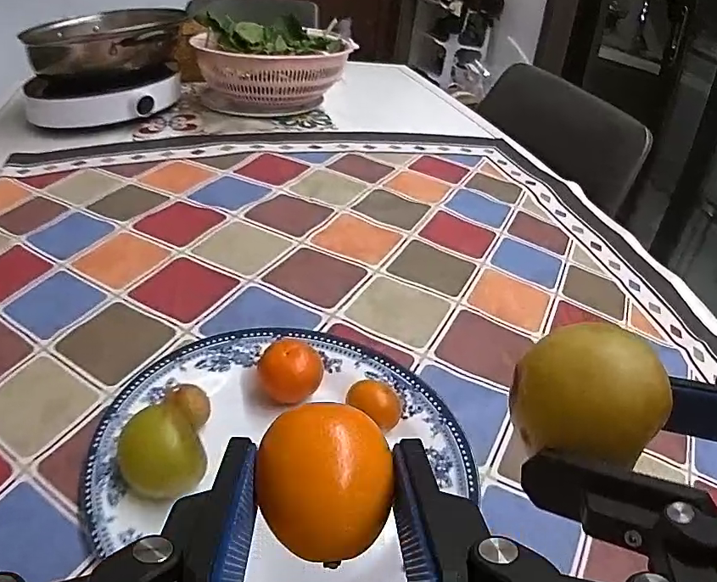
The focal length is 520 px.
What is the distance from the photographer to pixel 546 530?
0.876 feet

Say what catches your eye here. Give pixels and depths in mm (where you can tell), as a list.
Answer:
- green pear [159, 451]: 231 mm
- white cooker [104, 92]: 606 mm
- small brown fruit [188, 405]
- chequered cloth [246, 254]: 443 mm

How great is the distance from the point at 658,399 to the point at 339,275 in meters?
0.334

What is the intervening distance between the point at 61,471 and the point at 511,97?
89.7 cm

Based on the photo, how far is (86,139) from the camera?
62.1 cm

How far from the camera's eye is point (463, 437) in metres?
0.297

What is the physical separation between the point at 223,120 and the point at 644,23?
2.549m

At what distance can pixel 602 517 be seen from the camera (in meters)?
0.106

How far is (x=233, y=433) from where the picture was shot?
29.1 cm

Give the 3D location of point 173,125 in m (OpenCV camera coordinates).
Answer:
(-0.258, -0.237, 0.681)

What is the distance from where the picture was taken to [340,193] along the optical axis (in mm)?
556

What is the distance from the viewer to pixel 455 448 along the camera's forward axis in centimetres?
29.2

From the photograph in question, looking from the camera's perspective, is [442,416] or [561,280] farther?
[561,280]

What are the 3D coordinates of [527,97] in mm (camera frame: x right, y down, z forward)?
(303, -346, 853)

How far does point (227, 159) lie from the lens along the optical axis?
1.966ft

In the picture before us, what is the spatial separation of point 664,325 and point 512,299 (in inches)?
6.81

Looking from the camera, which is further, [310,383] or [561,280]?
[561,280]

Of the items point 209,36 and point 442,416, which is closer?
point 442,416
